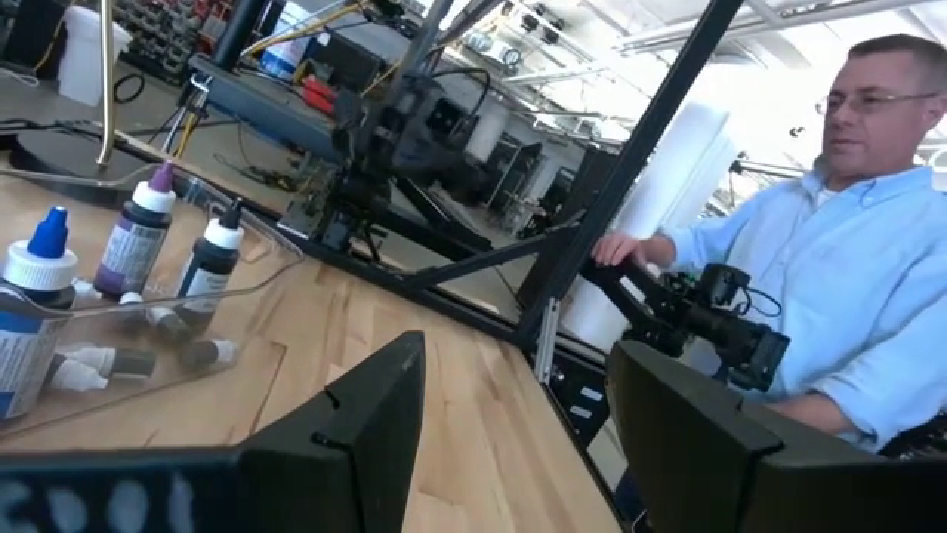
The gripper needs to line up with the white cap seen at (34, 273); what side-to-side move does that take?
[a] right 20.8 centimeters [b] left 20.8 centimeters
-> b
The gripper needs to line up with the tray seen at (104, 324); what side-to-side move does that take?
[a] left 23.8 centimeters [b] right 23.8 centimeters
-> a
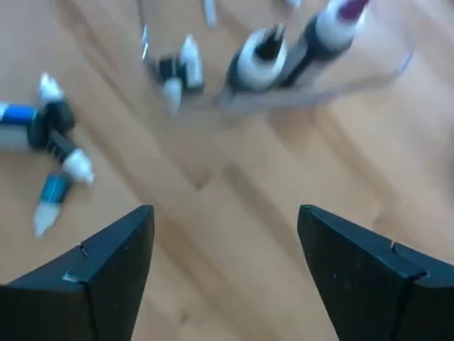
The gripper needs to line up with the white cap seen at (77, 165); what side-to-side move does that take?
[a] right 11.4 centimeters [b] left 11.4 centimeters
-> b
